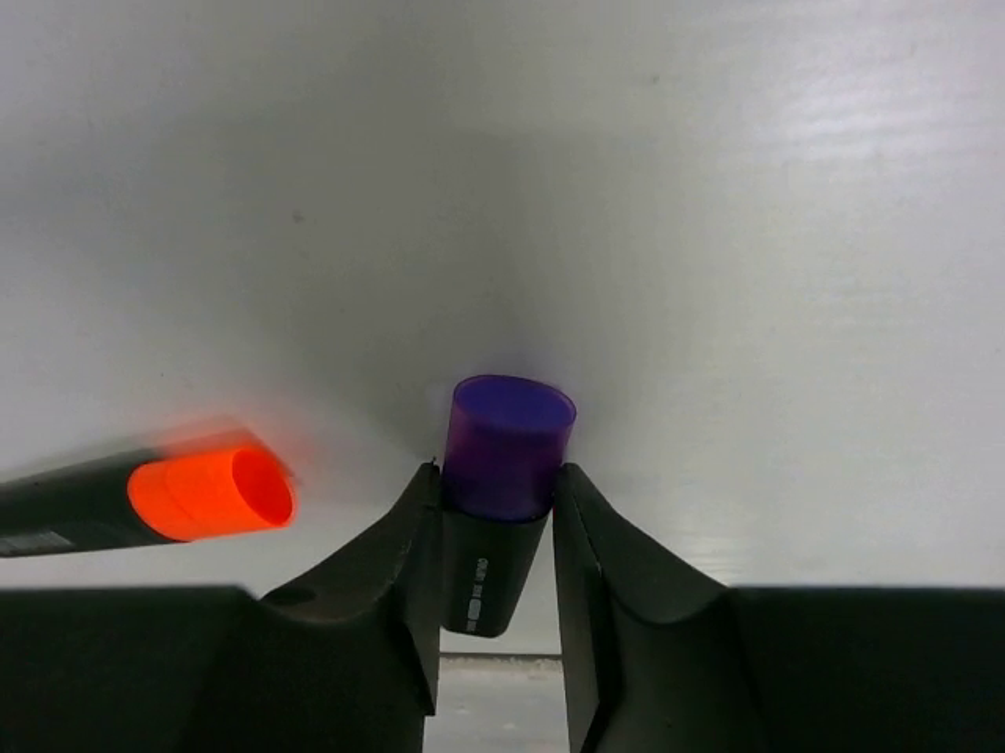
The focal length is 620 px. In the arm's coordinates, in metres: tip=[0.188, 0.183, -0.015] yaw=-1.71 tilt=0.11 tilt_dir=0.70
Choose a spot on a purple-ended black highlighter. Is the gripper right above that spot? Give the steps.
Purple-ended black highlighter: at (511, 422)
Where the gripper would land: (502, 473)
Error right in the image ≈ 0.003 m
Error up in the image ≈ 0.028 m
Image right, in the arm's axes = (cos(yaw), sin(yaw)) = (cos(-1.71), sin(-1.71)) = (-0.139, -0.990)
Image up, in the arm's axes = (-sin(yaw), cos(yaw)) = (0.990, -0.139)
Move = error right * image right + error up * image up = 0.003 * (-0.139, -0.990) + 0.028 * (0.990, -0.139) = (0.027, -0.007) m
New position = tip + move = (0.188, 0.183) + (0.027, -0.007) = (0.215, 0.176) m
Length of the move = sqrt(0.027^2 + (-0.007)^2) = 0.028 m
Lined up (within 0.02 m)? 0.028 >= 0.02, so no
